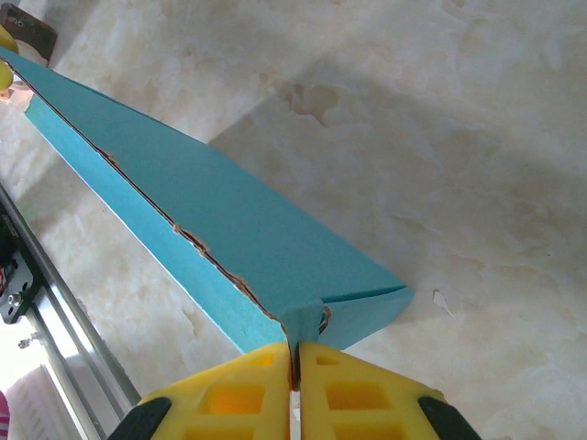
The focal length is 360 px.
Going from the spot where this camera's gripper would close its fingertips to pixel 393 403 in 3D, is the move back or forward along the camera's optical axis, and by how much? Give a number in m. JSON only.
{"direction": "back", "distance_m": 0.031}

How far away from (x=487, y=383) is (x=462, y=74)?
177 mm

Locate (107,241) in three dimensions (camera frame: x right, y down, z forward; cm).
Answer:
(-17.9, 1.7, 34.5)

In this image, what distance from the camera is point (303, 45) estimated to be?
273 mm

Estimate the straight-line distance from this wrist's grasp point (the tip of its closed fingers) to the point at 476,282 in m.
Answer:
0.145

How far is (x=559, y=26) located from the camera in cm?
19.7

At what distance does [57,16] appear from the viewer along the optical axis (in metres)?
0.451

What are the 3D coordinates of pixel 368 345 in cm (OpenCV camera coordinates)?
(4.6, 7.4, 22.0)

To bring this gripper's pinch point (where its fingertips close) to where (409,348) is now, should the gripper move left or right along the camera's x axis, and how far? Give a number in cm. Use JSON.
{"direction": "right", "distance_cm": 6.7}

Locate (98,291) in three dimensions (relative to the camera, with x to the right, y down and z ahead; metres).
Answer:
(-0.186, 0.064, 0.341)

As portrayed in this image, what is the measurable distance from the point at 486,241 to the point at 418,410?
16.5cm

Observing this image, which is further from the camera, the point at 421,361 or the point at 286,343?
the point at 421,361

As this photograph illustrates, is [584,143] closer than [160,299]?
Yes

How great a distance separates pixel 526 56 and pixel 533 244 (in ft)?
0.350

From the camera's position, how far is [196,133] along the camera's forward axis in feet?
1.020

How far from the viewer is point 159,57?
1.146ft

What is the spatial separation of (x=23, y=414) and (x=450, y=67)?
1.561 ft

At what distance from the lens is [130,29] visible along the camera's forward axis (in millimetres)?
377

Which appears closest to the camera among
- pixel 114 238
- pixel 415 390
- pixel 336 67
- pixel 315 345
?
pixel 415 390

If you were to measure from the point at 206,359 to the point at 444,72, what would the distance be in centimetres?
25.9

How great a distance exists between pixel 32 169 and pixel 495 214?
48.5 cm

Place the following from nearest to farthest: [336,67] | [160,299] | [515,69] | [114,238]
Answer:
[515,69]
[336,67]
[160,299]
[114,238]

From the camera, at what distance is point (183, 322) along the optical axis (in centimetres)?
28.8

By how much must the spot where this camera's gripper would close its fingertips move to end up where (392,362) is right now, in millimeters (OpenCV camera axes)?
(58, 47, 119)

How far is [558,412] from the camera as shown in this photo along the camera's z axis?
174 millimetres

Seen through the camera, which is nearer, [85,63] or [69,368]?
[69,368]

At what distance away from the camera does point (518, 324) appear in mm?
187
